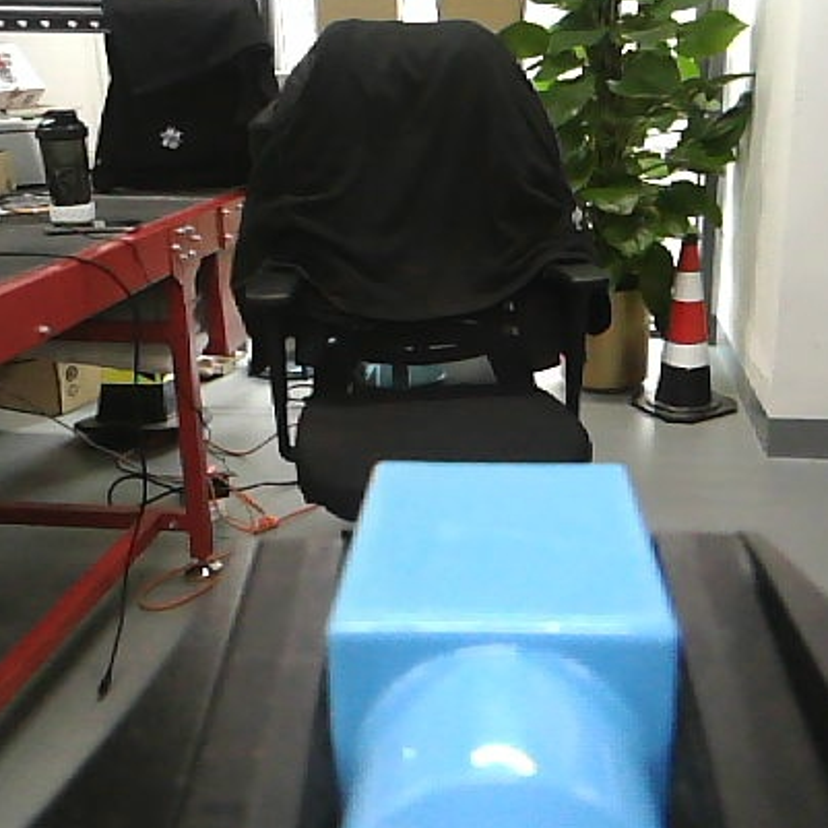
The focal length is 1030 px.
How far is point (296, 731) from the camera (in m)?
0.08
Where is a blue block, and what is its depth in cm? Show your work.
Location: (504, 643)
Endpoints: (329, 661), (678, 661)
Size in the image = 678 - 329 = 349 px
Real size ≈ 2.9 cm
Distance = focal length × real size / size in the image = 1030 × 2.9 / 349 = 8.6 cm
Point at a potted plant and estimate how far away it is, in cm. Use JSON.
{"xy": [643, 118], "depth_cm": 285.6}
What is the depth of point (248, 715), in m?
0.08
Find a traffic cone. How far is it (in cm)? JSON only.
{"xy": [684, 397], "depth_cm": 288.1}
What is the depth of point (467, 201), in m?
1.93
